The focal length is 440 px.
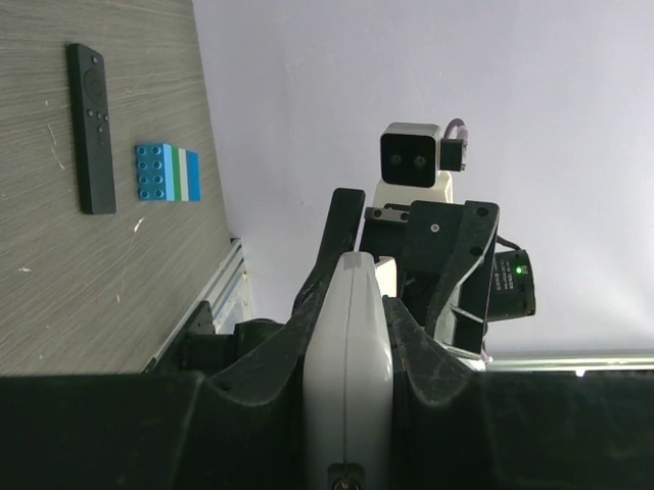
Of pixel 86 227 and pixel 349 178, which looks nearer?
pixel 86 227

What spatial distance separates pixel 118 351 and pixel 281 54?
0.508 m

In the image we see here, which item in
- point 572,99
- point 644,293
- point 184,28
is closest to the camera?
point 184,28

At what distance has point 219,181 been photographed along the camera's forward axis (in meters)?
0.774

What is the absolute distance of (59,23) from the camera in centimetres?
39.3

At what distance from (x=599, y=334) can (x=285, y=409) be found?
1.015 metres

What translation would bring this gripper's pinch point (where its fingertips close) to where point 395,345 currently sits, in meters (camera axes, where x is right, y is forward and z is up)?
(0.007, -0.055, -0.003)

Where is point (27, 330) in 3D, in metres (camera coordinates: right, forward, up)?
(-0.226, 0.348, -0.065)

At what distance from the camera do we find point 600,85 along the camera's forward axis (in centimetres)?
70.4

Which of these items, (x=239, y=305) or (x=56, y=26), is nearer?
(x=56, y=26)

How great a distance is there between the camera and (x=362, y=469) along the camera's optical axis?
7.5 cm

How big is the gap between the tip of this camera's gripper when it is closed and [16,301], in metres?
0.303

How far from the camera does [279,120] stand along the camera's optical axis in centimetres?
76.2

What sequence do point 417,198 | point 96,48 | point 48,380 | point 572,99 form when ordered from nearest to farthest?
1. point 48,380
2. point 417,198
3. point 96,48
4. point 572,99

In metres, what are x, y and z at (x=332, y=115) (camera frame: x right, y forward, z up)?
(0.011, 0.756, 0.221)

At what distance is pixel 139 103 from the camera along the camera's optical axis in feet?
1.703

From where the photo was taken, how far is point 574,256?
0.826m

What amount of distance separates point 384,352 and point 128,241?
466 mm

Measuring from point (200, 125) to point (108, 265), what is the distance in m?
0.325

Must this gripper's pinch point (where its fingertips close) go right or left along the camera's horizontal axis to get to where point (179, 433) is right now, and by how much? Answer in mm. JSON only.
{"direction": "left", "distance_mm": 20}

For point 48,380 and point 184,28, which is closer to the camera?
point 48,380

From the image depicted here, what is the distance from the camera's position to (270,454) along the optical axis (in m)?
0.066

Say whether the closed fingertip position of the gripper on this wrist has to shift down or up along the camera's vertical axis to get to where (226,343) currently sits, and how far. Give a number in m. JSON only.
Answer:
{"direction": "down", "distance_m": 0.112}

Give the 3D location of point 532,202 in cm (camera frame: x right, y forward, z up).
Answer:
(38.3, 79.3, 7.9)

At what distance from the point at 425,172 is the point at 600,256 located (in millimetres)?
689

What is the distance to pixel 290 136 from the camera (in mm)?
773

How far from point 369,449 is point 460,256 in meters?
0.194
